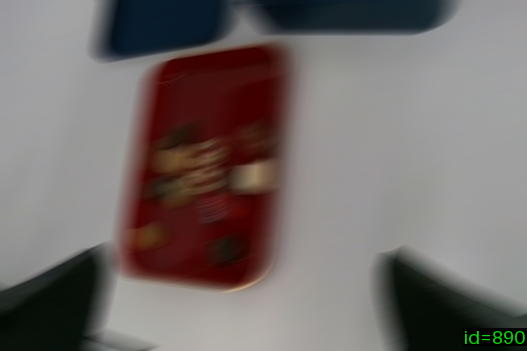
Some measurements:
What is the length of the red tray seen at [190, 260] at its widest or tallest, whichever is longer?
About 23.9 centimeters

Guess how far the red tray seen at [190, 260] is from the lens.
About 45.5 centimeters

